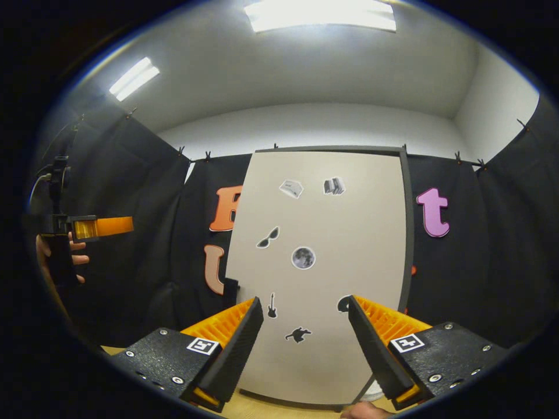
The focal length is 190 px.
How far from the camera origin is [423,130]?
1.364 metres

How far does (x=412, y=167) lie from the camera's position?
0.898 metres

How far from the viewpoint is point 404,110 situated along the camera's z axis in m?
1.477

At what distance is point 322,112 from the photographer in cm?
173.9

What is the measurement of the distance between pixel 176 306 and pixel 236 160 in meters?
1.245

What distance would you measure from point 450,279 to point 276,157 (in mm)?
1053

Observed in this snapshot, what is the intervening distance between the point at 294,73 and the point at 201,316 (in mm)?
2506

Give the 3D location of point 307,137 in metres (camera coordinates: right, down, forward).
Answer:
(0.253, -0.784, 1.656)

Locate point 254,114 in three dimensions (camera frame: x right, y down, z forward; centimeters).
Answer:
(-34.1, -129.4, 199.3)

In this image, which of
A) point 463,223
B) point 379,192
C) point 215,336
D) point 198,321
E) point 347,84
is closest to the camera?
point 215,336

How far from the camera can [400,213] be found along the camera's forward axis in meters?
0.319

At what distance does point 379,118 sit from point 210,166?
1.710m

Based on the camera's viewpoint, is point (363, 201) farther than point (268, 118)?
No

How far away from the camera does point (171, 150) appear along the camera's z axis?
54.79 inches

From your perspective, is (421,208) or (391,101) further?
(391,101)

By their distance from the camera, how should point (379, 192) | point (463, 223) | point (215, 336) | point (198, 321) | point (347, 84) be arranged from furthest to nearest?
point (347, 84)
point (198, 321)
point (463, 223)
point (379, 192)
point (215, 336)

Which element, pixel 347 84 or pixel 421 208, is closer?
pixel 421 208

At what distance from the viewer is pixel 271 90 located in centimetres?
173.3

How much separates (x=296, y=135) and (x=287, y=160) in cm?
146.1

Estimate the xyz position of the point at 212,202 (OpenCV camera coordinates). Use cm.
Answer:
(-44.9, -5.6, 119.9)

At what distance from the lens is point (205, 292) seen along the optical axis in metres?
1.003

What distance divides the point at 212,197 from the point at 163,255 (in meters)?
0.573

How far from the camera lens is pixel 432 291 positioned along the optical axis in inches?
24.67
